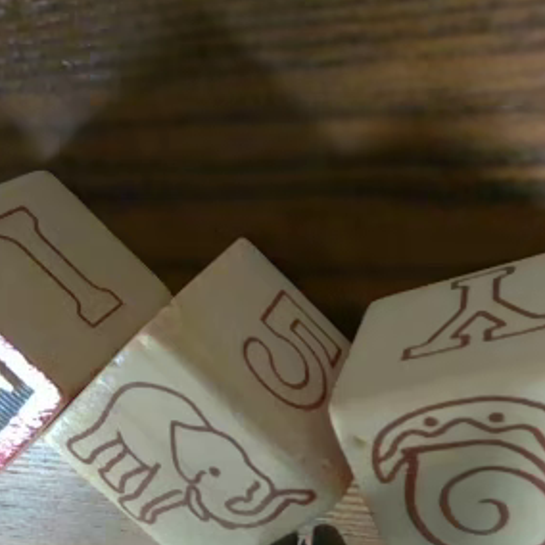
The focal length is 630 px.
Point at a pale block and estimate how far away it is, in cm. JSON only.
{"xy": [196, 434], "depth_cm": 7.6}
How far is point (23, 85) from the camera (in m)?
0.09
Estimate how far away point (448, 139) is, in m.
0.08
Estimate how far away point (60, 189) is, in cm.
9.7
